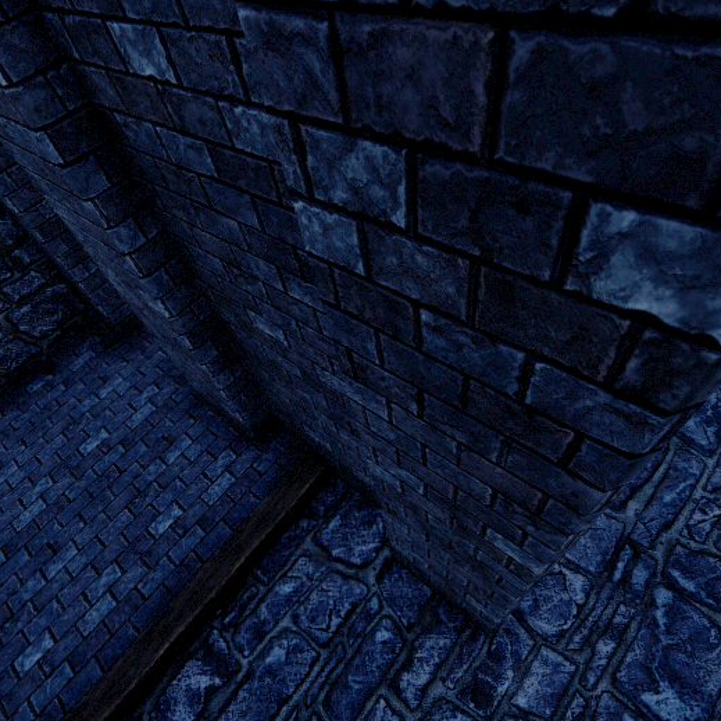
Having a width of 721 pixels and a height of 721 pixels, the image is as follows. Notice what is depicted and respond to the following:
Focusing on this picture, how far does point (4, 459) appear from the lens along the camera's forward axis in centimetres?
498

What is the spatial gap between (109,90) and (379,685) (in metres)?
4.32

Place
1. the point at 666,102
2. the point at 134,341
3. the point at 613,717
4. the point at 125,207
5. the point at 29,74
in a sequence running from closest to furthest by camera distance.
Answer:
1. the point at 666,102
2. the point at 29,74
3. the point at 125,207
4. the point at 613,717
5. the point at 134,341

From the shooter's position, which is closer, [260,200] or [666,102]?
[666,102]

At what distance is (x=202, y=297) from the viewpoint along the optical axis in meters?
3.28

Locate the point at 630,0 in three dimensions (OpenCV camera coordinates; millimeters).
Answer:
(276, -369, 498)

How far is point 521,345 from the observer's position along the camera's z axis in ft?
3.13

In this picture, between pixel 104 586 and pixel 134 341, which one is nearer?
pixel 104 586

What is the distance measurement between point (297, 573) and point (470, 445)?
3.33 meters

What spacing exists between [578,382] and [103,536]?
4.80 m

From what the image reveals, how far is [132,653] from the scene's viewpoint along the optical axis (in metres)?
3.50

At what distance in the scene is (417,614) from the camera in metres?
3.75

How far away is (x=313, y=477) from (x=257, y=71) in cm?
380

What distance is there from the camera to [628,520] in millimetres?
4028

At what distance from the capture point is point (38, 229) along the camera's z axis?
4620mm

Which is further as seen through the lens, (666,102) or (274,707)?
(274,707)

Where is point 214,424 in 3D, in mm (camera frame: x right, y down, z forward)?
(-1651, 729, 4890)

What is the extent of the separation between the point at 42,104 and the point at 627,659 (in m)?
5.16

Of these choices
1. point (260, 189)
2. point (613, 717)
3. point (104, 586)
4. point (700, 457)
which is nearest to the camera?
point (260, 189)

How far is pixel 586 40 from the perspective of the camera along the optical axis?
54 cm

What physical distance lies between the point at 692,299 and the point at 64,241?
227 inches

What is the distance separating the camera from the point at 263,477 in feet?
14.5

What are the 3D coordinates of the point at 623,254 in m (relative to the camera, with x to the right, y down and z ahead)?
(0.38, -0.15, 0.68)
